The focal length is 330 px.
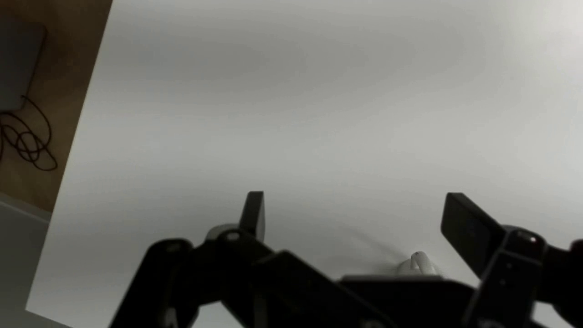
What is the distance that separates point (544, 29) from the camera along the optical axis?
18.20 inches

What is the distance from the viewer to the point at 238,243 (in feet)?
0.365

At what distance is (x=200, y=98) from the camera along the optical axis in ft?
1.644

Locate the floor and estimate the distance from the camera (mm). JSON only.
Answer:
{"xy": [72, 59], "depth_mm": 1240}

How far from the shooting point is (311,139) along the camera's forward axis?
49.9 centimetres

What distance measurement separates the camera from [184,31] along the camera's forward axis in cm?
49.0

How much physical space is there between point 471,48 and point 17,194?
162.0 centimetres

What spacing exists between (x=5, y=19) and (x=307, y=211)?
4.094ft

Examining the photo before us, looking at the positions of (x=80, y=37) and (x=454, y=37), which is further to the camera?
(x=80, y=37)

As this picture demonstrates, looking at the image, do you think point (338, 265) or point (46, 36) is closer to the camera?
point (338, 265)

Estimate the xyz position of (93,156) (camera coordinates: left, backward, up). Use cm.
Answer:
(31.3, -52.4, 1.5)

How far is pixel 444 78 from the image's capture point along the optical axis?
1.567 ft

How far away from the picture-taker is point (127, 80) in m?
0.506

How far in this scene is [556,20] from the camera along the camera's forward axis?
1.508 feet

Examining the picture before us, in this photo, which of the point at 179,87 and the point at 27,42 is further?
the point at 27,42

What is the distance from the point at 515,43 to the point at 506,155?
15.6 centimetres

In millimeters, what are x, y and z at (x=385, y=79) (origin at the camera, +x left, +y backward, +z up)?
(-133, -482, 124)

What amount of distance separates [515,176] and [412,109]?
0.181 meters

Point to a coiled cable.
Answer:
(38, 147)
